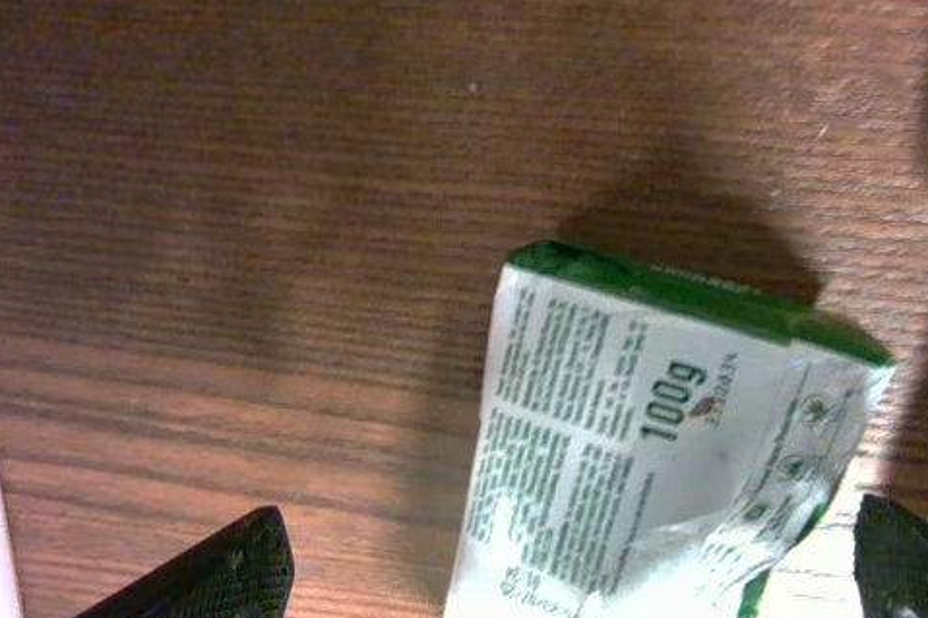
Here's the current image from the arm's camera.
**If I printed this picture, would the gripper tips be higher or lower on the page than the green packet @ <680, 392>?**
lower

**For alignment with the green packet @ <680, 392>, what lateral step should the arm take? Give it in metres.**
0.018 metres to the right

